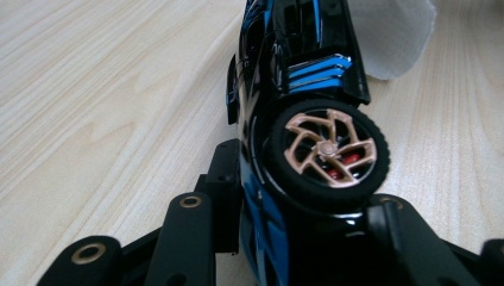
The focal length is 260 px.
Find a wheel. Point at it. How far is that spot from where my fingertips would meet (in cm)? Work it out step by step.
Where the fingertips would meet: pixel (274, 160), depth: about 11.4 cm
Wheel: pixel (328, 159), depth: about 6.5 cm
Ahead = object depth - fingertip depth = 6.5 - 11.4 = -4.9 cm
Right of the fingertips: about 1.0 cm
Down from the fingertips: about -0.3 cm
Distance = sqrt(ahead^2 + right^2 + down^2) = sqrt((-4.9)^2 + 1.0^2 + (-0.3)^2) = 5.0 cm
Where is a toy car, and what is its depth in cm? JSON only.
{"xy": [314, 150], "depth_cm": 6.6}
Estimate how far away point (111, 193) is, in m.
0.117
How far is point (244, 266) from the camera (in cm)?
8.9
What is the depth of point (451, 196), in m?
0.105
